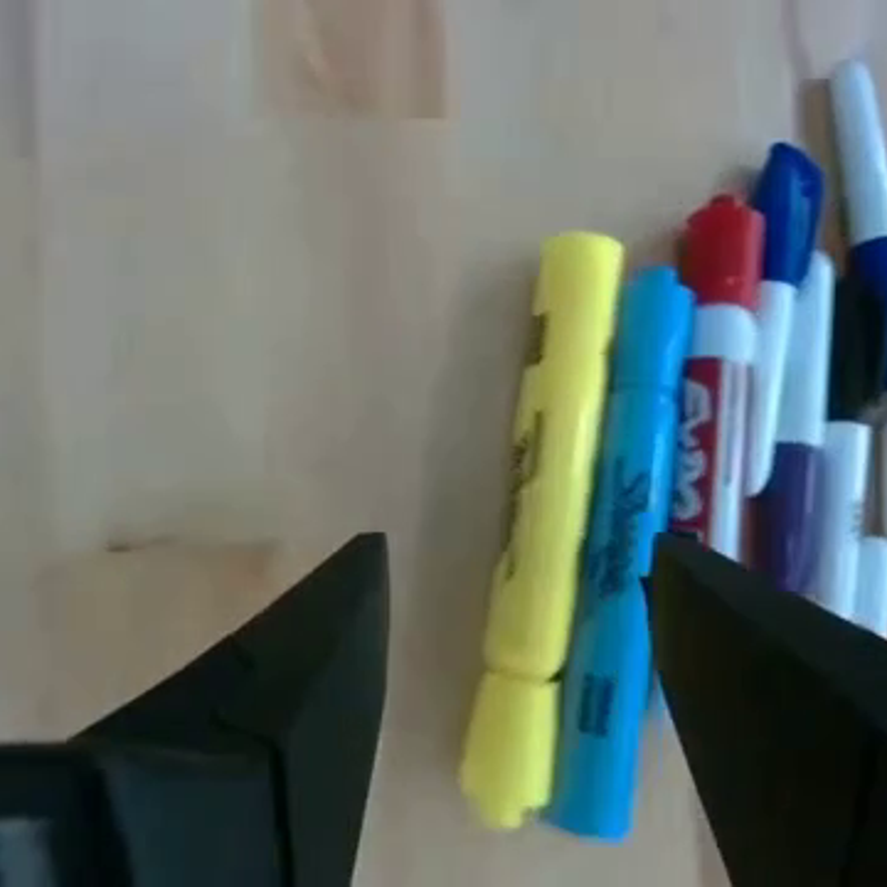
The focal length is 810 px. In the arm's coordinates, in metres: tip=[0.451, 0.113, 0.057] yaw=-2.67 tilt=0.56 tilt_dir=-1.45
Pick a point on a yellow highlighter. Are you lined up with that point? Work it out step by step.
Yellow highlighter: at (535, 521)
Where the gripper would land: (444, 580)
Gap right in the image ≈ 0.016 m
Gap up in the image ≈ 0.011 m
Image right, in the arm's axes = (cos(yaw), sin(yaw)) = (cos(-2.67), sin(-2.67)) = (-0.891, -0.454)
Image up, in the arm's axes = (-sin(yaw), cos(yaw)) = (0.454, -0.891)
Move = gap right × image right + gap up × image up = 0.016 × (-0.891, -0.454) + 0.011 × (0.454, -0.891) = (-0.009, -0.017) m
Target = tip + move = (0.451, 0.113) + (-0.009, -0.017) = (0.442, 0.096) m
Length of the move = √((-0.009)² + (-0.017)²) = 0.019 m
Lined up (within 0.02 m)? 0.019 < 0.02, so yes
